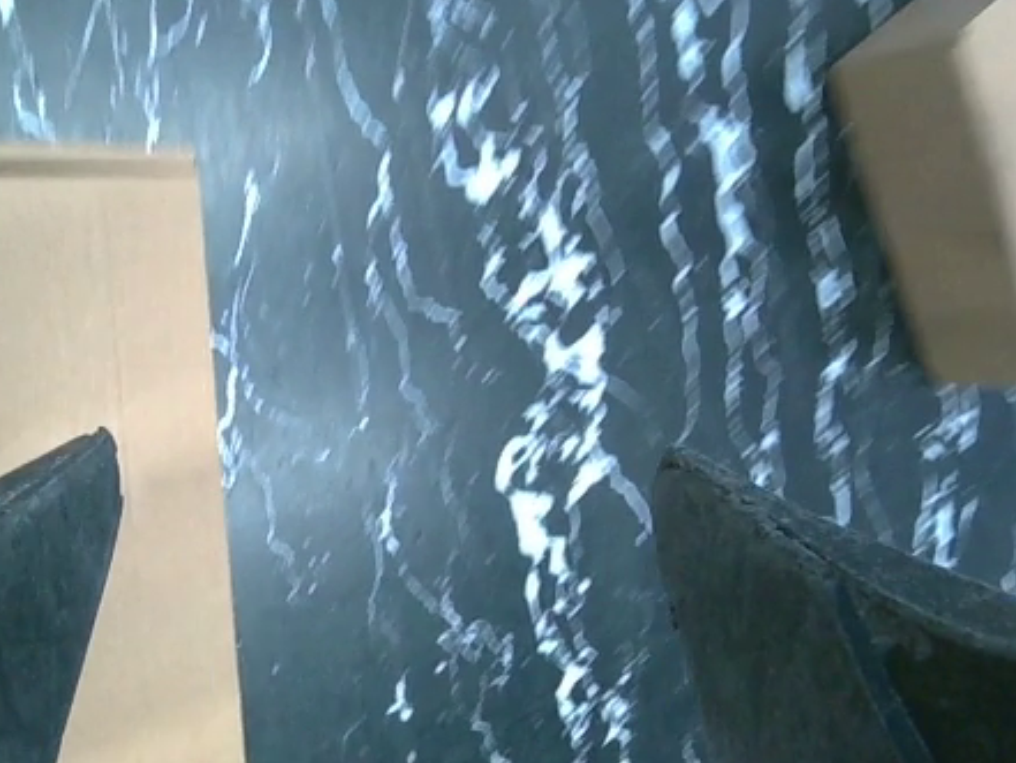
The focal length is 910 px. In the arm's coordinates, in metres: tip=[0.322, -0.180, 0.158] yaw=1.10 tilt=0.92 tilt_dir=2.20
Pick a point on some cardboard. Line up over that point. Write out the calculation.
Cardboard: pixel (977, 102)
Going straight down, the gripper lands at: (152, 378)
Error right in the picture ≈ 0.337 m
Error up in the picture ≈ 0.104 m
Picture right, in the arm's axes = (cos(yaw), sin(yaw)) = (cos(1.10), sin(1.10)) = (0.454, 0.891)
Picture up, in the arm's axes = (-sin(yaw), cos(yaw)) = (-0.891, 0.454)
Move = error right × picture right + error up × picture up = 0.337 × (0.454, 0.891) + 0.104 × (-0.891, 0.454) = (0.060, 0.347) m
New position = tip + move = (0.322, -0.180) + (0.060, 0.347) = (0.382, 0.167) m
Distance to move = √(0.060² + 0.347²) = 0.352 m
Lined up before the move (within 0.02 m)? 0.352 ≥ 0.02, so no
